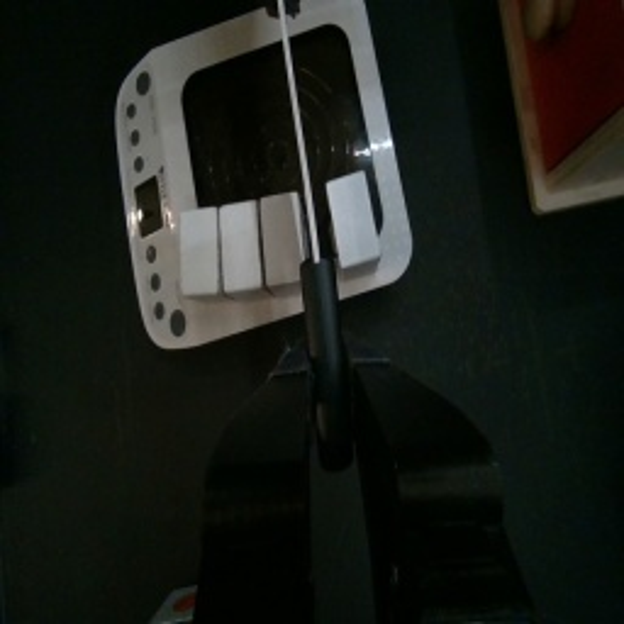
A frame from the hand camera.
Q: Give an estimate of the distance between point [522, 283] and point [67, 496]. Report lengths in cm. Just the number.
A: 33.6
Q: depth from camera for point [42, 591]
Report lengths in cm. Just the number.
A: 26.8
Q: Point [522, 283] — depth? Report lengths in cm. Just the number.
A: 25.4
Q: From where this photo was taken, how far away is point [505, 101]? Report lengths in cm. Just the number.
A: 26.5
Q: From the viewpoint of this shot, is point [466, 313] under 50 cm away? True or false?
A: True
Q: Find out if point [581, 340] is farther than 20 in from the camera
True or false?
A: False
